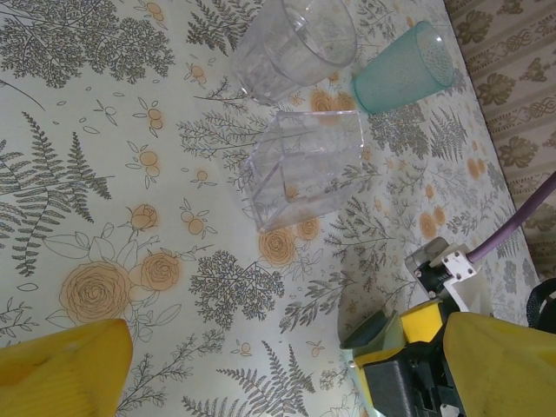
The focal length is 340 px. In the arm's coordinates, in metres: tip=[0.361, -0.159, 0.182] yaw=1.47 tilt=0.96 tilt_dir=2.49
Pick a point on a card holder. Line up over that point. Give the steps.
Card holder: pixel (372, 330)
Going straight down, the gripper lands at: (135, 328)
Error right in the image ≈ 0.215 m
Error up in the image ≈ -0.006 m
Image right, in the arm's axes = (cos(yaw), sin(yaw)) = (cos(1.47), sin(1.47)) = (0.101, 0.995)
Image up, in the arm's axes = (-sin(yaw), cos(yaw)) = (-0.995, 0.101)
Move = error right * image right + error up * image up = 0.215 * (0.101, 0.995) + (-0.006) * (-0.995, 0.101) = (0.028, 0.213) m
New position = tip + move = (0.361, -0.159) + (0.028, 0.213) = (0.389, 0.054) m
Length of the move = sqrt(0.028^2 + 0.213^2) = 0.215 m
Lined up before the move (within 0.02 m)? 0.215 >= 0.02, so no
